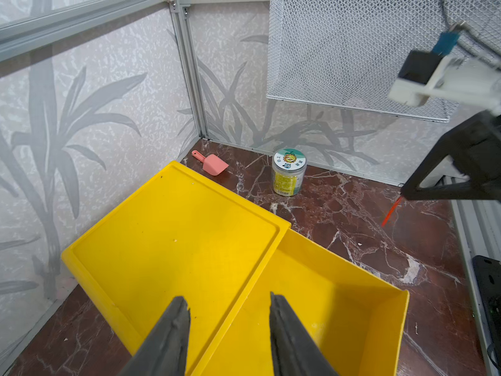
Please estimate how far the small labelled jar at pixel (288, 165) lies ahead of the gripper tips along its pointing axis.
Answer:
around 0.411 m
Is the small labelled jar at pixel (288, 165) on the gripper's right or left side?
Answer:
right
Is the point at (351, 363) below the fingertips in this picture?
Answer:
yes
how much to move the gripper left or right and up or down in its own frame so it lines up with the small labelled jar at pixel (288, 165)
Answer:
right 0.147 m, down 0.097 m
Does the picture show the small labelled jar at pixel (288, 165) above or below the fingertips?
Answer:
above
